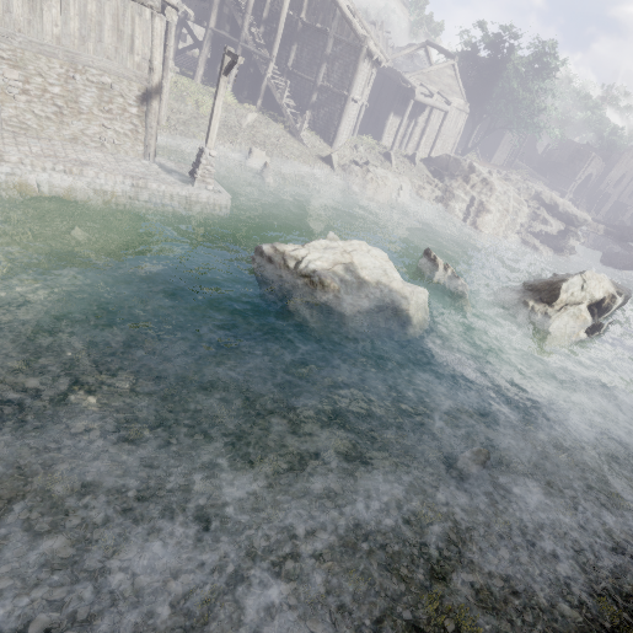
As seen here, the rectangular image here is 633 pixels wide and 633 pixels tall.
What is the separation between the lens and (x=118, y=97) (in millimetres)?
15801

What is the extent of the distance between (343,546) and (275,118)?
28.1 m

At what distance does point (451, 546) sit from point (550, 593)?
1.67 m

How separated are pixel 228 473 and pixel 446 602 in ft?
13.4

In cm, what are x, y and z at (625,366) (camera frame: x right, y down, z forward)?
(1472, 241, 1755)

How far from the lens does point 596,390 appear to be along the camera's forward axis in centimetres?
1461

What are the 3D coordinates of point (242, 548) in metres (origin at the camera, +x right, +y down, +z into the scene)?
(-1.08, 3.47, 5.84)

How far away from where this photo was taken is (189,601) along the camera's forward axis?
5.06 meters

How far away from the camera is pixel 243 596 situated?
522cm

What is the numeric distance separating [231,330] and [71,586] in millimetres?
6780

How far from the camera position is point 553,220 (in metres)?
39.1

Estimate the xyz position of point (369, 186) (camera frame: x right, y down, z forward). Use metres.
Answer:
(3.70, -8.85, 26.97)

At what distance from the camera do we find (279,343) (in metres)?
11.2

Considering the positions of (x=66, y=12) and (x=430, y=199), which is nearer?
(x=66, y=12)

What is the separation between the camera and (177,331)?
1034 cm

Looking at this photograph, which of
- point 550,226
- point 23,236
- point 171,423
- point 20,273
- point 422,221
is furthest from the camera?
point 550,226

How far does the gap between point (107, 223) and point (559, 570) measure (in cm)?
1543

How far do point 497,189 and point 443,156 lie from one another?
18.6 ft

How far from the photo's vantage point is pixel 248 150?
78.6 feet

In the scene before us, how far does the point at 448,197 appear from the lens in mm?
33349

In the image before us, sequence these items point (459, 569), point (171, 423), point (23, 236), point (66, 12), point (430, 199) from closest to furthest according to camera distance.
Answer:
1. point (459, 569)
2. point (171, 423)
3. point (23, 236)
4. point (66, 12)
5. point (430, 199)

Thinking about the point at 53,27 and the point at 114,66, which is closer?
the point at 53,27

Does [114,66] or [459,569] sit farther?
[114,66]
